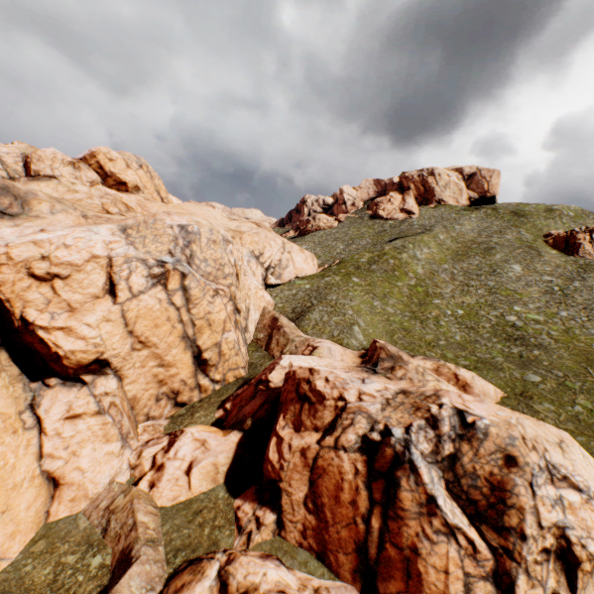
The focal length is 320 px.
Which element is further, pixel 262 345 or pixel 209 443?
pixel 262 345

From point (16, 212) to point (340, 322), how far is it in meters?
31.6

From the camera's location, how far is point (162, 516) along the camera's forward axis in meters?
17.0

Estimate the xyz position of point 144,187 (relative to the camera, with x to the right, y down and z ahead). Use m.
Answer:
(-22.31, -15.94, 46.12)

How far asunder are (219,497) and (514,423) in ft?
52.5

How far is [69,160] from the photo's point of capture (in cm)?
3863

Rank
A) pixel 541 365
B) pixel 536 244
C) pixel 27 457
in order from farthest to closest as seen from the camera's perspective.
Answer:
pixel 536 244, pixel 541 365, pixel 27 457

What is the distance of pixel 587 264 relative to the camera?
5244cm

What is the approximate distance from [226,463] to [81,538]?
7.59 meters

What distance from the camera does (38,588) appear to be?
1375cm

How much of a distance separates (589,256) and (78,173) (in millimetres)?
79512

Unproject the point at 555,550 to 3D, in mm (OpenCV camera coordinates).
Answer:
(9916, 9723, 12309)

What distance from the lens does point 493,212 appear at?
7704 cm

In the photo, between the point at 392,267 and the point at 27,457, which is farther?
the point at 392,267

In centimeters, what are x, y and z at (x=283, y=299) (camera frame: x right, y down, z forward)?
(-188, 40, 4319)

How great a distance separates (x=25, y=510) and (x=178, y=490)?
290 inches

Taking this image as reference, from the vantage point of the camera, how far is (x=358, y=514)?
564 inches

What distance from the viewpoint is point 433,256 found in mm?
56782

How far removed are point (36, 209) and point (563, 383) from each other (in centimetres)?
4740

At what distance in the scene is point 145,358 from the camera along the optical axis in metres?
23.0

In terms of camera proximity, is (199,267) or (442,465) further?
(199,267)

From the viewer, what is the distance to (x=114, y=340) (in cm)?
2098

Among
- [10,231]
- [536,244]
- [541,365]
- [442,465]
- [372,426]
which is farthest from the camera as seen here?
[536,244]
